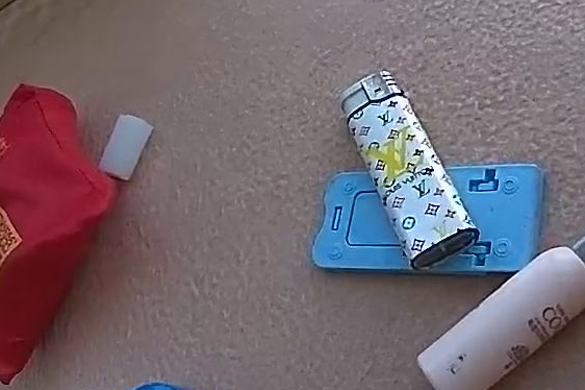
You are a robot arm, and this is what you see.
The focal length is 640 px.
Left/right direction to push the patterned lighter to the small white bottle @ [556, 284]: right.
In image terms, the vertical direction the patterned lighter must move to reach the small white bottle is down.
